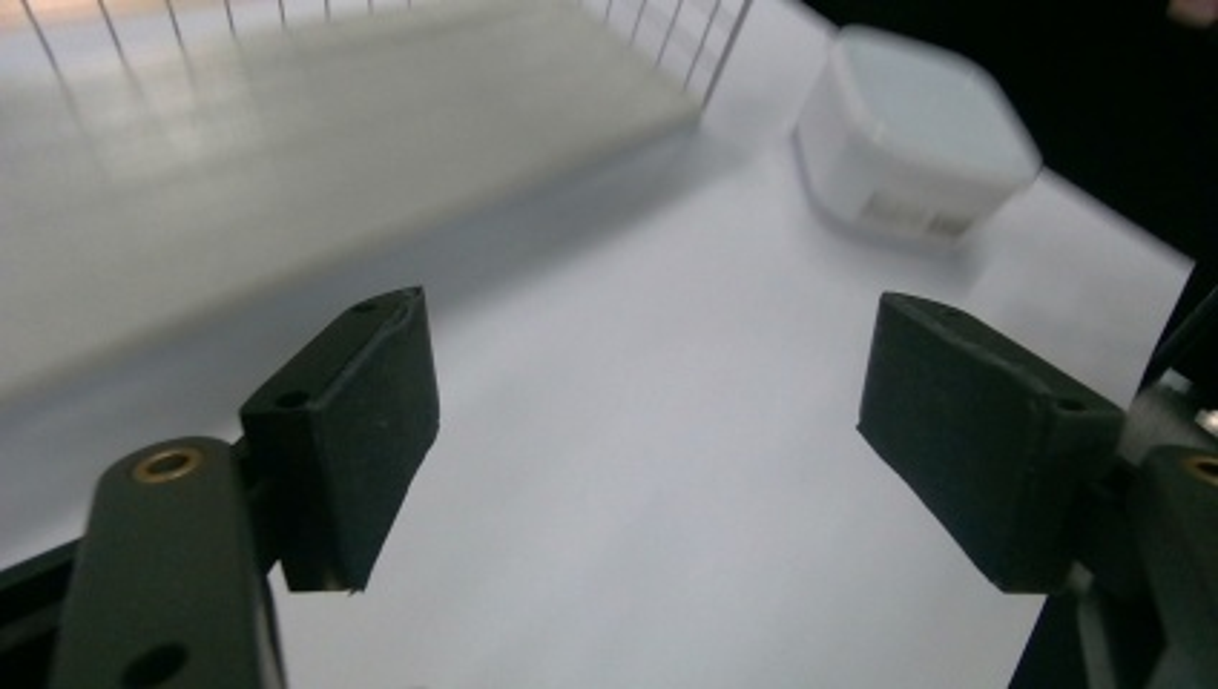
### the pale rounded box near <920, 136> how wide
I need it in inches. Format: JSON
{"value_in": 5}

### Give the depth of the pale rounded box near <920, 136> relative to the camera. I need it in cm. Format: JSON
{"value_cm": 32}

